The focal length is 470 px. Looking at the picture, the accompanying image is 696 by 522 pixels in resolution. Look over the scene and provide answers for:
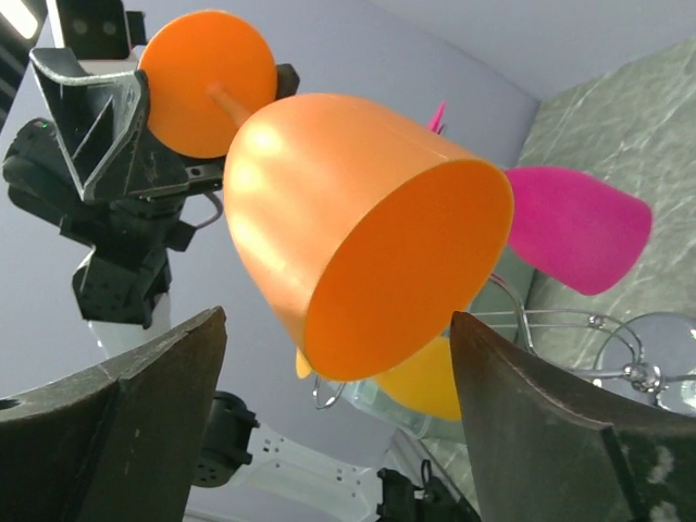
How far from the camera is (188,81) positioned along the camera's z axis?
0.23 meters

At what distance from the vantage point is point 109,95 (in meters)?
0.24

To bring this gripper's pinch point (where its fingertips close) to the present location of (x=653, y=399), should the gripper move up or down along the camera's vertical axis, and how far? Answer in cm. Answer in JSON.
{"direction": "down", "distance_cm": 11.5}

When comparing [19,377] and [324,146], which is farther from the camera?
[19,377]

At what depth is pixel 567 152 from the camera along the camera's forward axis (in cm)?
78.0

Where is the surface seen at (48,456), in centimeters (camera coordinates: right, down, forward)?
(-4.1, 2.6, 6.4)

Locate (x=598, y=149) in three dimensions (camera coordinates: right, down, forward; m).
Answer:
(0.380, -0.169, 0.705)

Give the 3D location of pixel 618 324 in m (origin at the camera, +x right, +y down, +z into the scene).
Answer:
(0.317, 0.075, 0.546)

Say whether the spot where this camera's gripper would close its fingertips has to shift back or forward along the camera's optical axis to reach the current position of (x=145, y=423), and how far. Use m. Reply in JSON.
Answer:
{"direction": "back", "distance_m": 0.057}

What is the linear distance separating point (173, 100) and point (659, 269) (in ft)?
1.74

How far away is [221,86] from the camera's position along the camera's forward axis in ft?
0.78

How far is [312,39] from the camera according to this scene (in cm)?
86.1

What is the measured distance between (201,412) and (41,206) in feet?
1.04

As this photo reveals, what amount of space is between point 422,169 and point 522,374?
0.178ft

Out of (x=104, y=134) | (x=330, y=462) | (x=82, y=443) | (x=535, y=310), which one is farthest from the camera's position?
(x=535, y=310)

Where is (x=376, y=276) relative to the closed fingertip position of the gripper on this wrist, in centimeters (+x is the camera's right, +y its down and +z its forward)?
(1.3, -1.3, 0.9)

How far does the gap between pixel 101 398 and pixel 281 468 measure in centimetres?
58.1

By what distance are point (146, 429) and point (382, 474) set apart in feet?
2.06

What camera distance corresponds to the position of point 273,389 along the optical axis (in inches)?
35.32

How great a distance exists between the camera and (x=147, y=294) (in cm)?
40.8

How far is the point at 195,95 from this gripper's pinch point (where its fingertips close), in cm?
15.0

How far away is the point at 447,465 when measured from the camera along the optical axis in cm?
75.7

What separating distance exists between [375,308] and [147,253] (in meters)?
0.29

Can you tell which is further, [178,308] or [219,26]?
[178,308]

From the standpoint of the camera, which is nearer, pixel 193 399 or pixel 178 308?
pixel 193 399

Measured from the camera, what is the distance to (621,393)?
481mm

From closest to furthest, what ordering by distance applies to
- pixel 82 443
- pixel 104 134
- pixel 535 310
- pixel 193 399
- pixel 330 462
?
pixel 82 443 < pixel 193 399 < pixel 104 134 < pixel 330 462 < pixel 535 310
